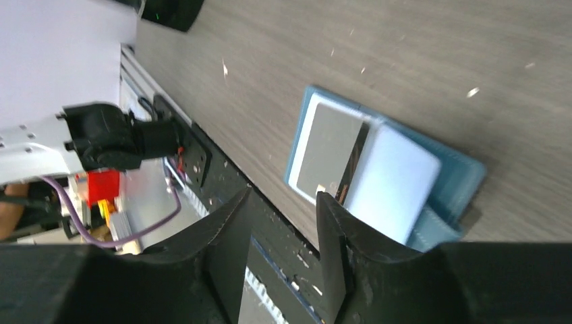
Q: Please give distance of the spot at pixel (525,175) from the spot at pixel (149,121). [millimetres] Reply in plain English.
A: Around 448 millimetres, point to point.
Q: Work out how far the spot at pixel (190,212) is from the spot at pixel (495,48). [millimetres] Reply in plain English.
A: Estimated: 456 millimetres.
Q: Is the spot at pixel (429,243) nearer to the camera than the spot at pixel (383,108), or the other way round? Reply in plain English.
A: The closer one is the spot at pixel (429,243).
